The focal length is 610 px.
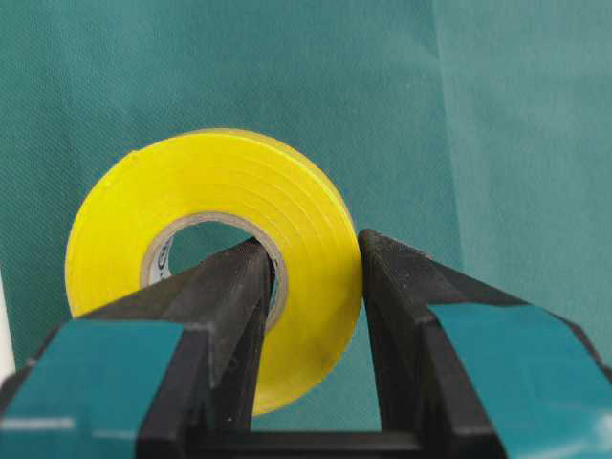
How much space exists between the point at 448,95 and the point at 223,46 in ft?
0.26

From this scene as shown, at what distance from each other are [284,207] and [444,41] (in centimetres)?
10.7

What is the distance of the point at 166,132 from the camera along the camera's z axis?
0.21 meters

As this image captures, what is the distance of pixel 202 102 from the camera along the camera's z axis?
213mm

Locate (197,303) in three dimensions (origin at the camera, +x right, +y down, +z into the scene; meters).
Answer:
(-0.017, 0.014, 0.106)

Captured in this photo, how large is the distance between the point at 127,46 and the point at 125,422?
0.545ft

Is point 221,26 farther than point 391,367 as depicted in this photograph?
Yes

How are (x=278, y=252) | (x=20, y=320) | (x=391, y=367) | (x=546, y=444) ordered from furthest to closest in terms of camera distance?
1. (x=20, y=320)
2. (x=278, y=252)
3. (x=391, y=367)
4. (x=546, y=444)

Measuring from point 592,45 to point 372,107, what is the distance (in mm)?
79

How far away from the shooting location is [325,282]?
14.3 cm

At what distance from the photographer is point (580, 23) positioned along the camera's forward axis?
20.9 centimetres

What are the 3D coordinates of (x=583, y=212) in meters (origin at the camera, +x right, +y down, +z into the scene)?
(0.101, -0.005, 0.212)

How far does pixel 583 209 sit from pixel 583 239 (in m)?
0.01

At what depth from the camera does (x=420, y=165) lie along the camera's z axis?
0.21 m

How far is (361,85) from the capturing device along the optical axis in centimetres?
21.1

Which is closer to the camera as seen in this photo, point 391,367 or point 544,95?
point 391,367

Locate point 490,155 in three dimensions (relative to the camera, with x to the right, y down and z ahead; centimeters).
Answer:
(6.8, -2.4, 21.1)

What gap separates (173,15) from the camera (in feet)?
0.69

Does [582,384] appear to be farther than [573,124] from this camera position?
No

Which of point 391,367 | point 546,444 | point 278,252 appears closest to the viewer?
point 546,444

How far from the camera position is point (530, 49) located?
21.0 cm

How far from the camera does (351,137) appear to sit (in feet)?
0.70

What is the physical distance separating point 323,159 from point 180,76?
0.189 feet
